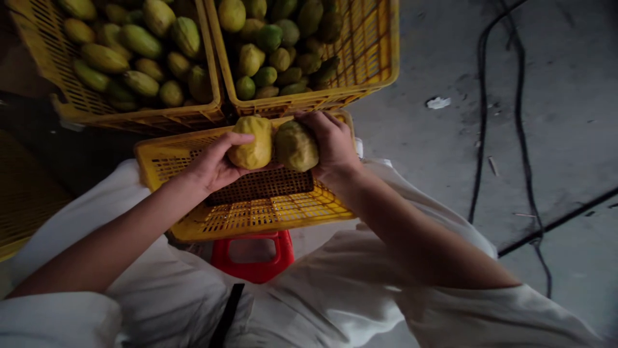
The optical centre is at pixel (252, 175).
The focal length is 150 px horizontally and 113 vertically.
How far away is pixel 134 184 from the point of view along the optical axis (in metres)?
0.349

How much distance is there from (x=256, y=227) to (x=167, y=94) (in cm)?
50.0

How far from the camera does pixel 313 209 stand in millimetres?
449

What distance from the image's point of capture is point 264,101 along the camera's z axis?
31.5 cm

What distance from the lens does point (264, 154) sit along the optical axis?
0.602 ft

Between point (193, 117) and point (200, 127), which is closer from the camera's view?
point (193, 117)

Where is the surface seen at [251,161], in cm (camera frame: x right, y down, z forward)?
(-0.1, -2.2, 18.4)

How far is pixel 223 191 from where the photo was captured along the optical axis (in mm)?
615

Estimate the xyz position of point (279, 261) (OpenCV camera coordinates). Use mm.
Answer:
(81, 353, 462)

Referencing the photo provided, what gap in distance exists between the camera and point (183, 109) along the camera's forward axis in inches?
12.82

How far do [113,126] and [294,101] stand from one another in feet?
1.554

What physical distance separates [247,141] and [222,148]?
0.029m

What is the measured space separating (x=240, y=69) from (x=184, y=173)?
0.429 m

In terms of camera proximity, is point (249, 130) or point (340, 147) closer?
point (340, 147)

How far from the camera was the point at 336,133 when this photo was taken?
0.154m

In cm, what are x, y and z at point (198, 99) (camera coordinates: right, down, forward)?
(-13.2, -24.1, 36.4)

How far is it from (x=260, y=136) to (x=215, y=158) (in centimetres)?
6.3

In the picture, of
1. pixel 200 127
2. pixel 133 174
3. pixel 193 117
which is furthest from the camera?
pixel 200 127

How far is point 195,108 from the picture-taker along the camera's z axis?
0.325 meters

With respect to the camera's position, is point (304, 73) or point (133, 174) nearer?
point (133, 174)

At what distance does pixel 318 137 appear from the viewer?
0.161 meters

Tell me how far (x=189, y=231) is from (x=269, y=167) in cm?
36.9

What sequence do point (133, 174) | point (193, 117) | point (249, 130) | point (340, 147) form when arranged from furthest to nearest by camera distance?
point (193, 117) → point (133, 174) → point (249, 130) → point (340, 147)
